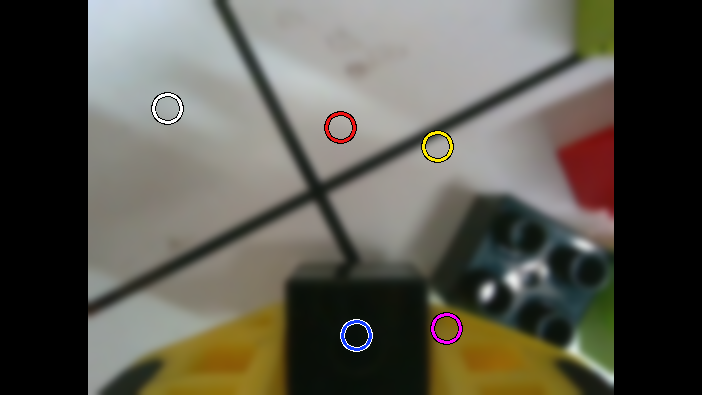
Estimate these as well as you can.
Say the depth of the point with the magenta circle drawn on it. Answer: The camera is separated from the point with the magenta circle drawn on it by 0.078 m.
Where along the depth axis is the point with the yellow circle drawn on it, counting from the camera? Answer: The point with the yellow circle drawn on it is at a depth of 0.106 m.
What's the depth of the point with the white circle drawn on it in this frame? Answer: By my estimate, the point with the white circle drawn on it is 0.106 m from the camera.
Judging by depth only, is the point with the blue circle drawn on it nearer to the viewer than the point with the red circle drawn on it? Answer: yes
